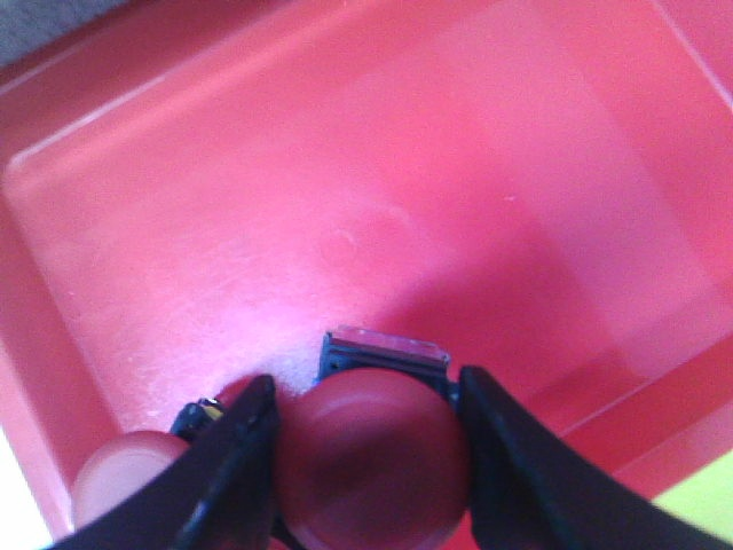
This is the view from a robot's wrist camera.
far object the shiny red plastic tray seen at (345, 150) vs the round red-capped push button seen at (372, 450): the shiny red plastic tray
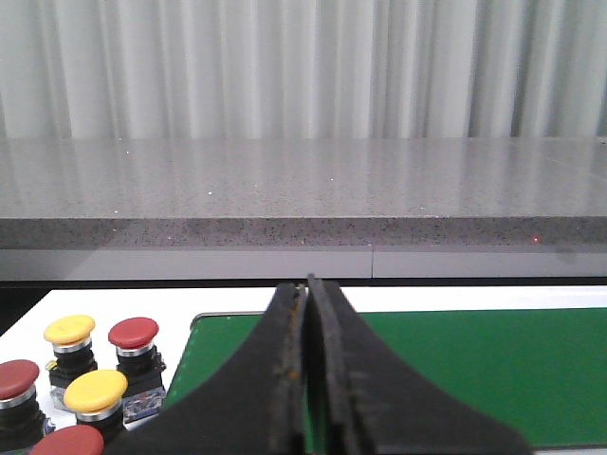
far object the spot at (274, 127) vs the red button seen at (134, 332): the spot at (274, 127)
